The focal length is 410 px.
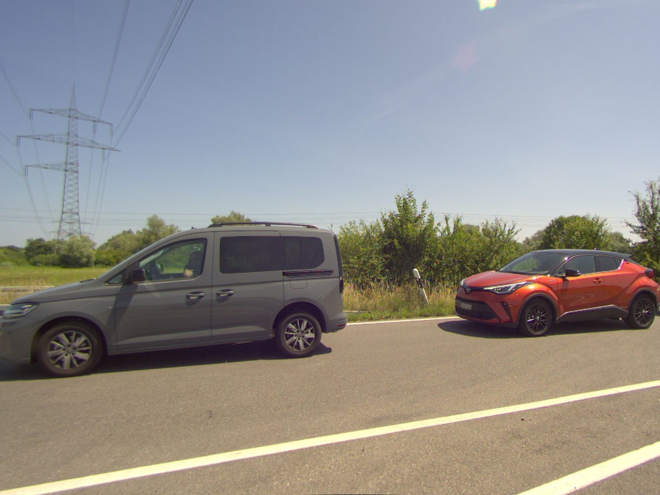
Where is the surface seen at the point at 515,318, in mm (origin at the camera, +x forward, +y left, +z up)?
(6981, -3283, -1207)

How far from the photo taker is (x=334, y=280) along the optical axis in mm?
5965

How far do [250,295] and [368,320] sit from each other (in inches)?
138

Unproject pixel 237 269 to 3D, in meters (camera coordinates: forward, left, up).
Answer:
(5.52, 1.23, -0.29)

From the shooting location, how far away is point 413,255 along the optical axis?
1906 cm

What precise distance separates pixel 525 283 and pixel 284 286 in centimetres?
433

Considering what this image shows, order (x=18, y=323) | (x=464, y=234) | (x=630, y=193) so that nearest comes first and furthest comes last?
(x=18, y=323) < (x=630, y=193) < (x=464, y=234)

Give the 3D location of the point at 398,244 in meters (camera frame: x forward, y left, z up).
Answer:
(18.91, -3.23, 0.13)

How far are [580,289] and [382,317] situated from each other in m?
3.87

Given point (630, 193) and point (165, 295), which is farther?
point (630, 193)

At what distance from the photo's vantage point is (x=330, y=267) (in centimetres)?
594

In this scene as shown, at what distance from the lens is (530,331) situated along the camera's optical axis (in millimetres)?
7081

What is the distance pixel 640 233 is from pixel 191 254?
60.3 ft

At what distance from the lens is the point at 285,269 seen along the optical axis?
5821 mm

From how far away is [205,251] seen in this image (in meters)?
5.50

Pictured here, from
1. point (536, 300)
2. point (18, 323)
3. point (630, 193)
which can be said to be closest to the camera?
point (18, 323)

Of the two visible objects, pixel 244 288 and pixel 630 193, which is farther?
pixel 630 193

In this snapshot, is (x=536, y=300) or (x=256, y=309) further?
(x=536, y=300)

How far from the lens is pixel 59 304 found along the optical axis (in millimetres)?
4944

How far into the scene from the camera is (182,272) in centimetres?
545

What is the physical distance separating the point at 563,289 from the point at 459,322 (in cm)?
198

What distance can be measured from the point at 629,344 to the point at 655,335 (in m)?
1.19

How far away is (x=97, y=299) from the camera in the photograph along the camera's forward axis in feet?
16.6
